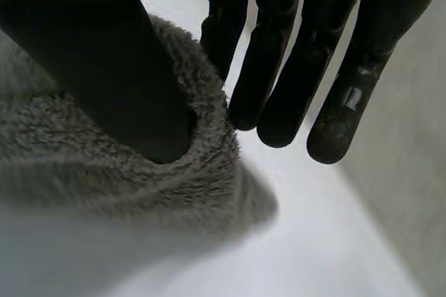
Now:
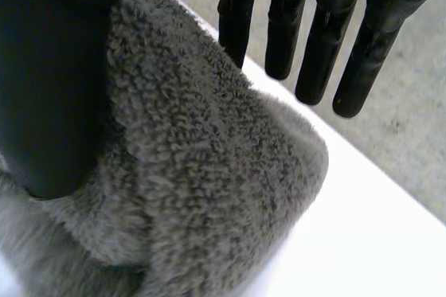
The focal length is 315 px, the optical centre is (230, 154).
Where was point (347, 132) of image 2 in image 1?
hidden
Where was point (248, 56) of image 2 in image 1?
out of view
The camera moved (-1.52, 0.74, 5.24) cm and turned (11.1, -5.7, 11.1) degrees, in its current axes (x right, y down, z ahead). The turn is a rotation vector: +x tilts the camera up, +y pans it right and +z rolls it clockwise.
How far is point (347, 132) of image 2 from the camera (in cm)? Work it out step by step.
Match in image 1: hidden, so can't triangulate
Estimated depth ≈ 58.9 cm
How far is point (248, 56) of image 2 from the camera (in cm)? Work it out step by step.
Match in image 1: out of view, so can't triangulate
Estimated depth ≈ 68.6 cm
